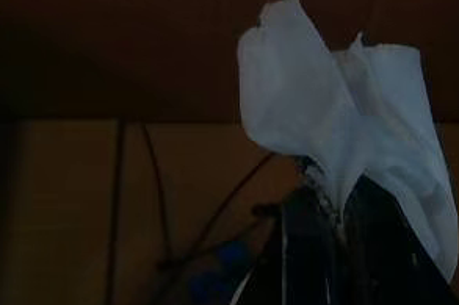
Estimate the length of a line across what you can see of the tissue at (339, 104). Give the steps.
Actual size: about 5.2 cm
Edges: (242, 36), (450, 182)
Size in the image = sqrt((450 - 242)^2 + (182 - 36)^2) = 254 px
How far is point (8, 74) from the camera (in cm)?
36.2
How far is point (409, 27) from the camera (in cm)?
35.5
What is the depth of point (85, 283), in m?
0.358
